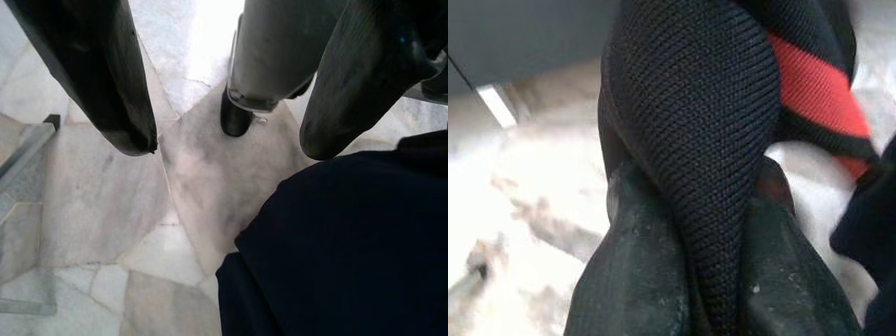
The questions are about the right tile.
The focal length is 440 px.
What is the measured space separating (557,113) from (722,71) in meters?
0.959

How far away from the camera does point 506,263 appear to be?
809 mm

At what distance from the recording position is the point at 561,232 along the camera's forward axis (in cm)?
83.1

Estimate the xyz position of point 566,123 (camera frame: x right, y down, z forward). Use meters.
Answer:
(-0.234, -0.100, 0.963)

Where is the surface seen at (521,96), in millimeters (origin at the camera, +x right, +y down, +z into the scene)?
(-355, -167, 1010)

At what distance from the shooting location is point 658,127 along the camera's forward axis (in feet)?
0.220

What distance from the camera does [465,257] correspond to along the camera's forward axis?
82.4cm

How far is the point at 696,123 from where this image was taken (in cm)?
6.6

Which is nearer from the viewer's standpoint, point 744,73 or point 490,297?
point 744,73

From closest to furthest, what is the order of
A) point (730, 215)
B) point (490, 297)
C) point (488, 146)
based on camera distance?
point (730, 215), point (490, 297), point (488, 146)

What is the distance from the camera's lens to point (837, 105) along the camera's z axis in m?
0.077

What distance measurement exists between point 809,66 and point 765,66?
1.1 centimetres

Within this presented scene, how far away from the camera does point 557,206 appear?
0.860 meters

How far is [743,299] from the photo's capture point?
0.060 metres

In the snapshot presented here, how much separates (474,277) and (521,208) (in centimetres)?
16.0

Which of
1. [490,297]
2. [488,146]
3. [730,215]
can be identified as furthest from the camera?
[488,146]

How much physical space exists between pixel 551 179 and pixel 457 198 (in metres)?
0.205

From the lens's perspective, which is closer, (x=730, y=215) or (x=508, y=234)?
(x=730, y=215)

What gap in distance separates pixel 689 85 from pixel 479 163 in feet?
3.167

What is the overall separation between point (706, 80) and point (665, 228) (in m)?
0.023

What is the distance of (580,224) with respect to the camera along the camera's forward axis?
2.741 ft

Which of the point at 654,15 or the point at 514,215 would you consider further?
the point at 514,215

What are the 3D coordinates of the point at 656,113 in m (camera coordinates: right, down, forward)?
(-0.002, -0.008, 0.067)
